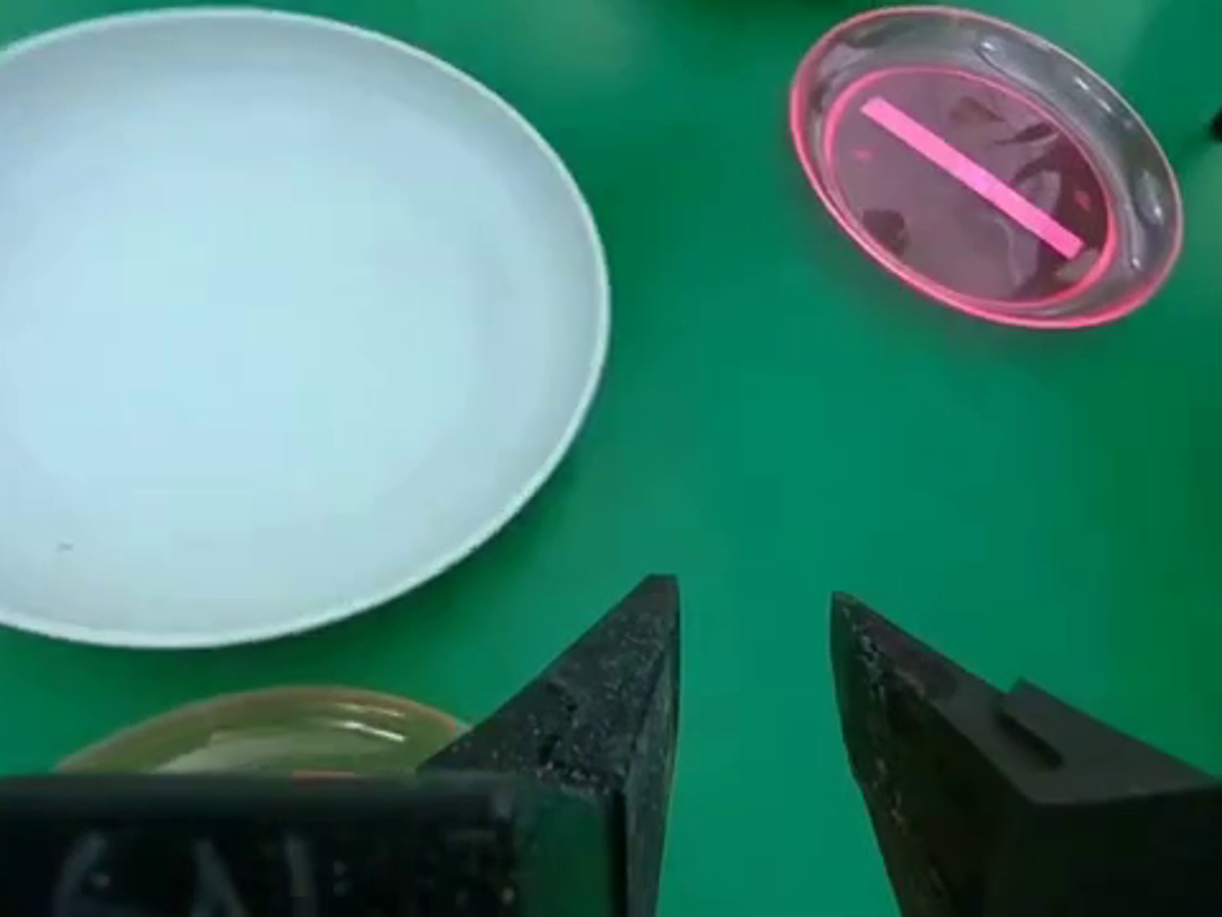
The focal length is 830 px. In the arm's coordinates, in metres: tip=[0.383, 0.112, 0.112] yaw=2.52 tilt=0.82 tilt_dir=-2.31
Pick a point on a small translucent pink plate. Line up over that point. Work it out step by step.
Small translucent pink plate: at (983, 164)
Going straight down, the gripper lands at: (648, 730)
Error right in the image ≈ 0.128 m
Error up in the image ≈ 0.213 m
Image right, in the arm's axes = (cos(yaw), sin(yaw)) = (cos(2.52), sin(2.52)) = (-0.813, 0.582)
Image up, in the arm's axes = (-sin(yaw), cos(yaw)) = (-0.582, -0.813)
Move = error right * image right + error up * image up = 0.128 * (-0.813, 0.582) + 0.213 * (-0.582, -0.813) = (-0.228, -0.099) m
Goal = tip + move = (0.383, 0.112) + (-0.228, -0.099) = (0.155, 0.013) m
Length of the move = sqrt((-0.228)^2 + (-0.099)^2) = 0.249 m
Lined up to begin with (within 0.02 m)? 0.249 >= 0.02, so no
